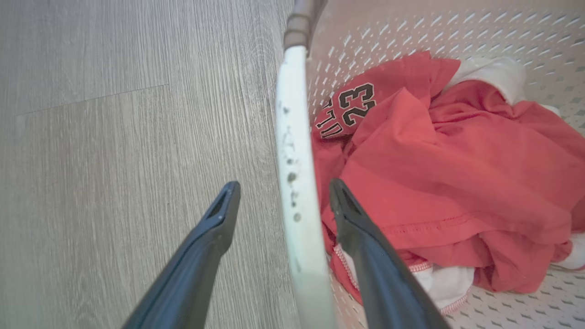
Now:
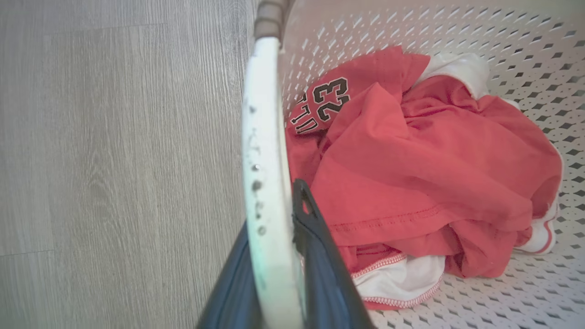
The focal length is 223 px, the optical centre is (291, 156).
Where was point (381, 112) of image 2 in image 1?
moved
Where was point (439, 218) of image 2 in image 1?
moved
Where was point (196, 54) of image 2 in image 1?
[210, 124]
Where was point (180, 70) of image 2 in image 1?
[189, 148]
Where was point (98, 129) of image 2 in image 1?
[82, 245]
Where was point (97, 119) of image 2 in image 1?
[81, 231]
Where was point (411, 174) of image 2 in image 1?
moved
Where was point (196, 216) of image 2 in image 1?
out of view
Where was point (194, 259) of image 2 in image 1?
out of view
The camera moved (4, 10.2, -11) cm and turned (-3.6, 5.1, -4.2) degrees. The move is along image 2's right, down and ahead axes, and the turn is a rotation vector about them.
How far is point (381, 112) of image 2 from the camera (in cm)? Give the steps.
Match in image 1: it moved, so can't triangulate
Depth: about 15.0 cm
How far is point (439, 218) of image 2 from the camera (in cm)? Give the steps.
Match in image 1: it moved, so can't triangulate
Depth: about 15.8 cm
